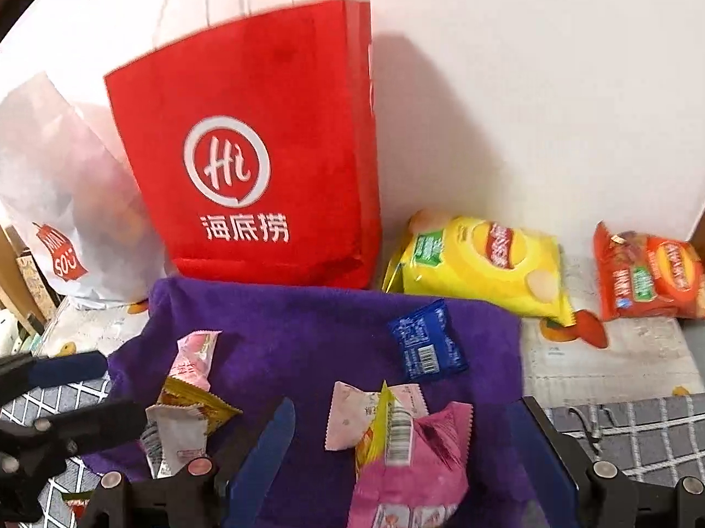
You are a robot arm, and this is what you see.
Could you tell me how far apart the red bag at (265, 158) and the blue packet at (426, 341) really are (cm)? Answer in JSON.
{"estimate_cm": 19.5}
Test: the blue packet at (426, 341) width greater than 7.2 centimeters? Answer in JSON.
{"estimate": false}
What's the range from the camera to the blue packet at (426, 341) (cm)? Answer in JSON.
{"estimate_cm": 27.3}
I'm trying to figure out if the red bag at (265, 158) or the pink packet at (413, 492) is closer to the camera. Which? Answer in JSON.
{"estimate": "pink packet"}
